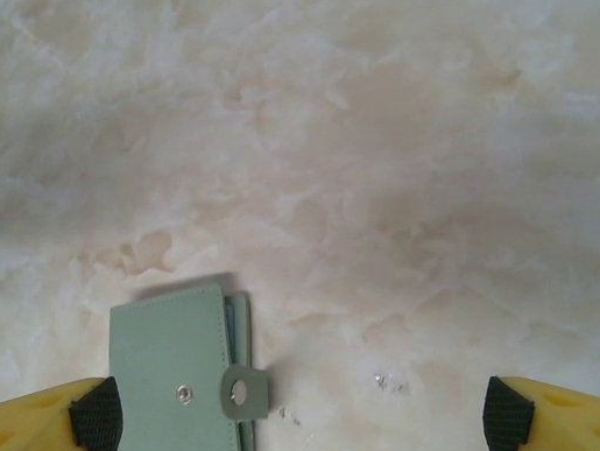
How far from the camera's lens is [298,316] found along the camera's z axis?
0.230 meters

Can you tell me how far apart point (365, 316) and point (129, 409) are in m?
0.130

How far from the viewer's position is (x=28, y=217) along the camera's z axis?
329mm

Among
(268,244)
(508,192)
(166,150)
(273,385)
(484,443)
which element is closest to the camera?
(484,443)

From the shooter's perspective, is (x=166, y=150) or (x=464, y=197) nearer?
(x=464, y=197)

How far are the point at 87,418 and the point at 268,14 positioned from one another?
0.267 m

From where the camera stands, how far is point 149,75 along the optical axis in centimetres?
31.6

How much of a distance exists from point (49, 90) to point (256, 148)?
0.670 ft

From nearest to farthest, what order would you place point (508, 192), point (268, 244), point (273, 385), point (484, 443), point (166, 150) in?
point (484, 443)
point (508, 192)
point (273, 385)
point (268, 244)
point (166, 150)

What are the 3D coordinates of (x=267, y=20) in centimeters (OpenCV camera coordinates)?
(-2.0, -12.8, 28.7)

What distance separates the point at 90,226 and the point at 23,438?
25.9 centimetres

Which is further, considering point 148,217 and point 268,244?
point 148,217

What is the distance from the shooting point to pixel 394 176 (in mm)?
228

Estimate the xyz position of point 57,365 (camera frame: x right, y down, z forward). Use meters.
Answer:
(-0.151, 0.087, 0.284)

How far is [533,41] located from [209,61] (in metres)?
0.190

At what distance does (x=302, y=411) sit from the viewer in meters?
0.217

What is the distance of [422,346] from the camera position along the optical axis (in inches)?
8.01

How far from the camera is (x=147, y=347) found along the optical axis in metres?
0.239

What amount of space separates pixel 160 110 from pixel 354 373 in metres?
0.208

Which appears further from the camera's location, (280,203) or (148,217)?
(148,217)

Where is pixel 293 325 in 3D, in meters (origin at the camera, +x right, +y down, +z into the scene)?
(-0.003, 0.050, 0.230)

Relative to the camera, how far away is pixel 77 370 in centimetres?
27.7

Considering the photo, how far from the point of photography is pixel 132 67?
32.6 centimetres
